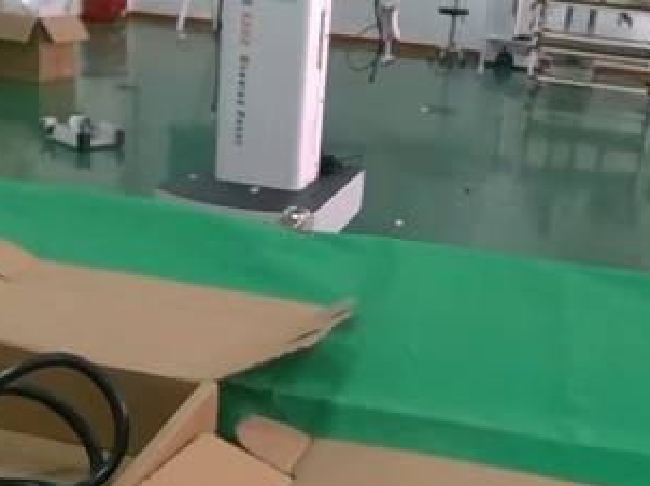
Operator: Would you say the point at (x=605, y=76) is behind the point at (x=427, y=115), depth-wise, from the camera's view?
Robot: Yes.
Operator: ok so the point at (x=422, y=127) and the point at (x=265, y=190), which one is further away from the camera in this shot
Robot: The point at (x=422, y=127).
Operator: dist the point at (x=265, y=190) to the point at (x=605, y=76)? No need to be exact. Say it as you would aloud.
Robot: Four hundred twenty-three centimetres.
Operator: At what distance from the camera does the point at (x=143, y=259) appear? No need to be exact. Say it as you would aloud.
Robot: Seventy-two centimetres.
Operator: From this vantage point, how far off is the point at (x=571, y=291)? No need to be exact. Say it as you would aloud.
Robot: Seventy centimetres.
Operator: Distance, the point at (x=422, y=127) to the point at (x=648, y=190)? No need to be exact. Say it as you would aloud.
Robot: One hundred thirty-three centimetres.
